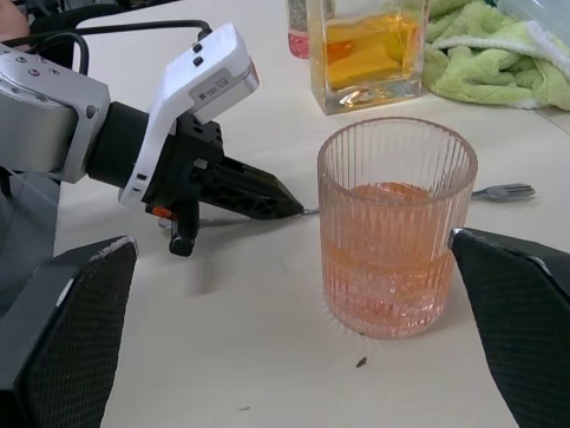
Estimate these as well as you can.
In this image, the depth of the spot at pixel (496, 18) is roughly 439 millimeters.
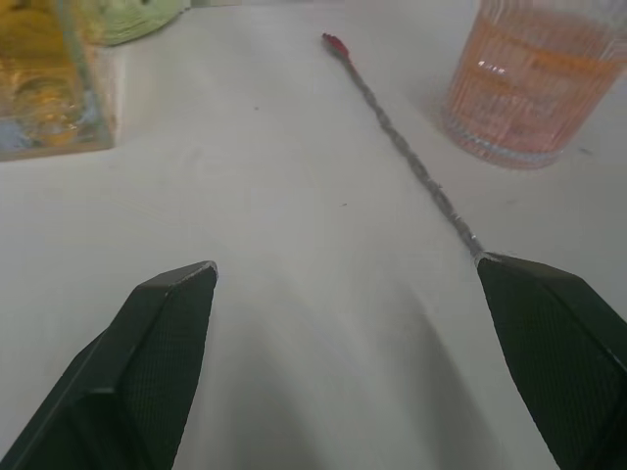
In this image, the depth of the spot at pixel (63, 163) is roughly 164 millimeters.
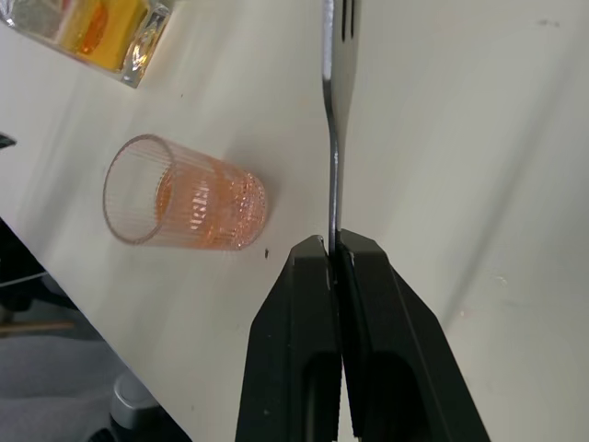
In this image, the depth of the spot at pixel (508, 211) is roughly 198 millimeters.
